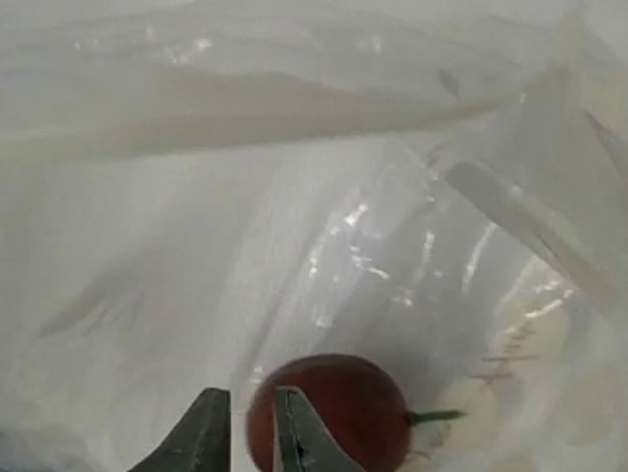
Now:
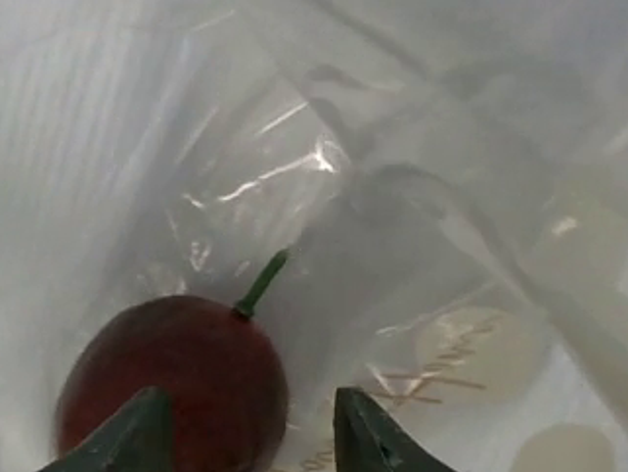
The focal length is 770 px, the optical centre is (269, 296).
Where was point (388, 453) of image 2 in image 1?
on the gripper
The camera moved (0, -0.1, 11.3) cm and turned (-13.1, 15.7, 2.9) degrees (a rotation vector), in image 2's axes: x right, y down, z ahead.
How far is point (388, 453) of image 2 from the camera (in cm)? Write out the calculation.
Same point in image 1: it moves with the camera, so can't triangulate
Estimated depth ~ 10.6 cm
